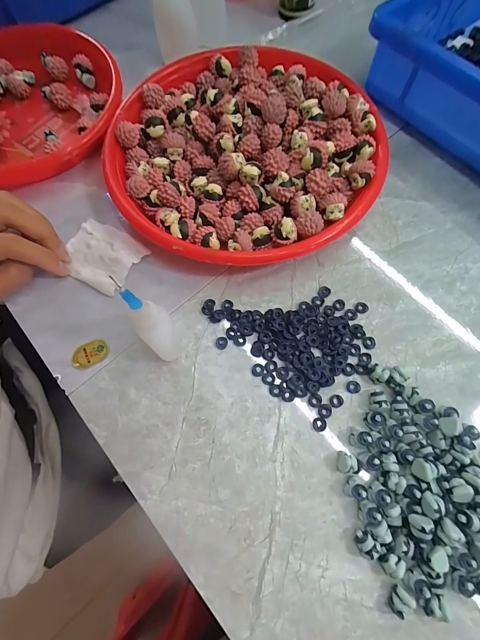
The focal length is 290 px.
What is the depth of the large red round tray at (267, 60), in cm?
25.3
